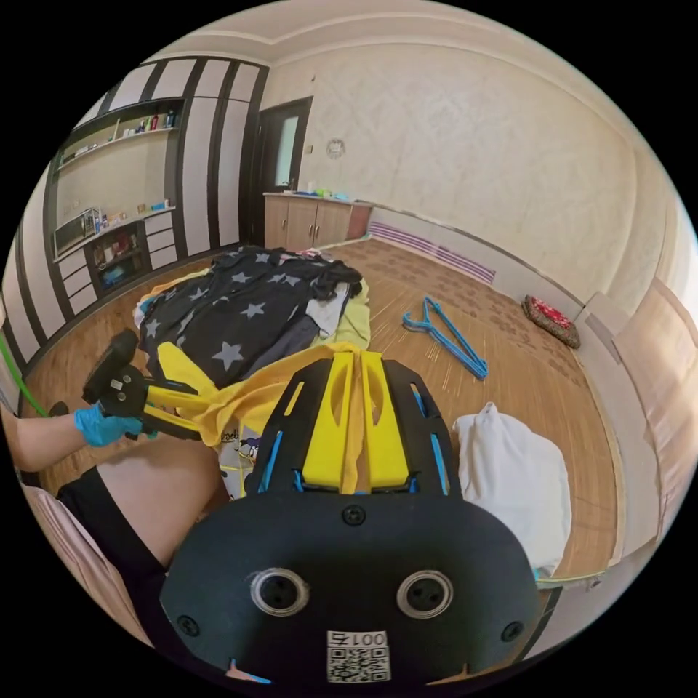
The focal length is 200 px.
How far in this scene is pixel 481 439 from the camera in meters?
0.296

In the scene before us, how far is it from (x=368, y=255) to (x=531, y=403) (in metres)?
1.359

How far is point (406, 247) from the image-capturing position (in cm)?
180.2

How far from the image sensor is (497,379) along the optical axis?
25.04 inches

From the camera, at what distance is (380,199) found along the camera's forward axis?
66.52 inches

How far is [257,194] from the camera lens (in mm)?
2278

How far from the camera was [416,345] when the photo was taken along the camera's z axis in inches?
26.49

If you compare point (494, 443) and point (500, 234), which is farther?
point (500, 234)

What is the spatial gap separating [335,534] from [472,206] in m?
2.172

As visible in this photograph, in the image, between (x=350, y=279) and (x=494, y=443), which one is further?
(x=350, y=279)

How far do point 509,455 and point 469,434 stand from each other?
0.318ft

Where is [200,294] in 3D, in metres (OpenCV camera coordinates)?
(-0.510, -0.204, 0.562)

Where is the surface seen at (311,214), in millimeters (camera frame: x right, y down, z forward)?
(-386, -1362, 1690)

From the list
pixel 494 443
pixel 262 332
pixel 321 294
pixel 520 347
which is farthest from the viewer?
pixel 520 347

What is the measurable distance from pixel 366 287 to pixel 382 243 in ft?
4.555

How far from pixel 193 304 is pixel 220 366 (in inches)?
11.36

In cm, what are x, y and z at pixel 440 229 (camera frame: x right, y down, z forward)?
(83.7, -116.5, 158.6)

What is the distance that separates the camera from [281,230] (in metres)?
1.962

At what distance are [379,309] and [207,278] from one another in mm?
684

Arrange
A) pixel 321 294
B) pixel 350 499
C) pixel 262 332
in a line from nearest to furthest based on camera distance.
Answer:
pixel 350 499 < pixel 262 332 < pixel 321 294

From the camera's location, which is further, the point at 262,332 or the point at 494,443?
the point at 262,332

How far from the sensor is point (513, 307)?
137.3 cm

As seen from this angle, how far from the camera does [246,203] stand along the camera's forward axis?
2.330m
